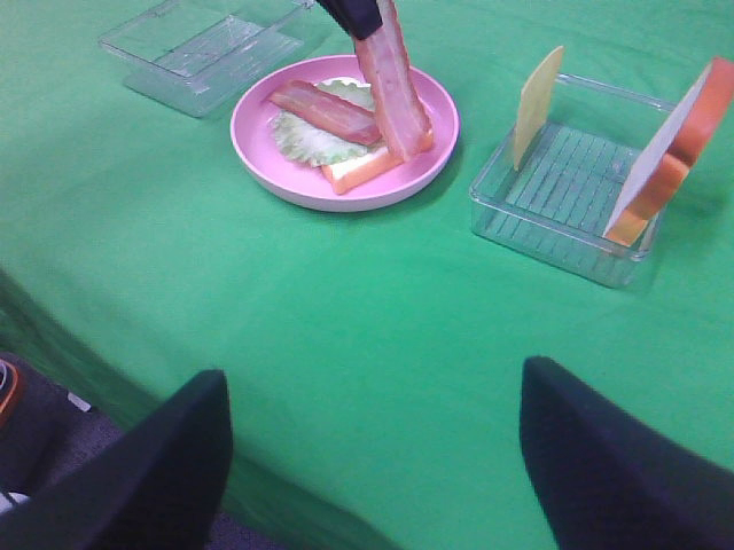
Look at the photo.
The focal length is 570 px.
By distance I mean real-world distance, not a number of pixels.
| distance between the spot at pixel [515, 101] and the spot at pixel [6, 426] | 88.1 centimeters |
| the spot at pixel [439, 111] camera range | 54.3 centimeters |
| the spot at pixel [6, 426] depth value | 89.4 centimeters |
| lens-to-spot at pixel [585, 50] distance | 64.0 centimeters |
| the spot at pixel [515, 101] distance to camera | 58.0 centimeters |
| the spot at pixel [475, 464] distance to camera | 34.8 centimeters |
